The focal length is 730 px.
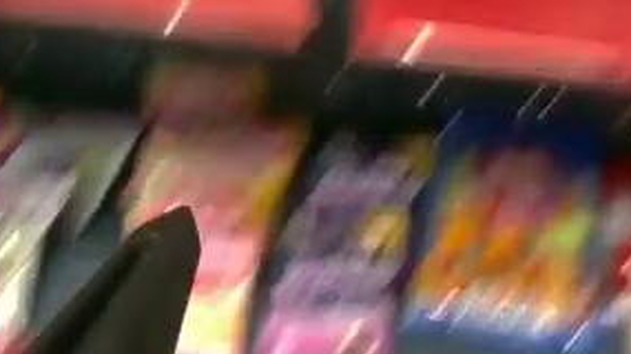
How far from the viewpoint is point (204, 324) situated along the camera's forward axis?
0.609 metres

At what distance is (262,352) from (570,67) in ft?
1.317

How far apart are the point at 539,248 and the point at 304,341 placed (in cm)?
21.6

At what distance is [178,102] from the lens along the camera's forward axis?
0.756 meters

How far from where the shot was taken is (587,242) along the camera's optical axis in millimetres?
619

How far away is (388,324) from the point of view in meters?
0.597

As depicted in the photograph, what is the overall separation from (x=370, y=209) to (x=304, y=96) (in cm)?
14.4

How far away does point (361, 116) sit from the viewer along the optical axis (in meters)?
0.749

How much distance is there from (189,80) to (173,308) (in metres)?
0.651

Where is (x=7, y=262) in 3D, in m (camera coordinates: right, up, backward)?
(-0.257, -0.075, -0.656)

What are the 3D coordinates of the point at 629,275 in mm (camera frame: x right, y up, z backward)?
(270, -84, -592)

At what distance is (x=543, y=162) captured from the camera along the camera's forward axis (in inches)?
26.20

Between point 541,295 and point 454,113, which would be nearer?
point 541,295

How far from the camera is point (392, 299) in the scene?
24.06 inches

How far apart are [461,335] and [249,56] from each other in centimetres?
33.1

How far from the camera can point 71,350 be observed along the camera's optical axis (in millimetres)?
96

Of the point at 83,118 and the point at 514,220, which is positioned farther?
the point at 83,118

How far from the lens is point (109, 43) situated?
75.1 cm

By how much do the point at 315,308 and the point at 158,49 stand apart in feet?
1.000

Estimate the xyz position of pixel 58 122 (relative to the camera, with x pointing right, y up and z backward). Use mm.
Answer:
(-247, 49, -770)

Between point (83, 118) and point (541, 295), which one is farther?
point (83, 118)
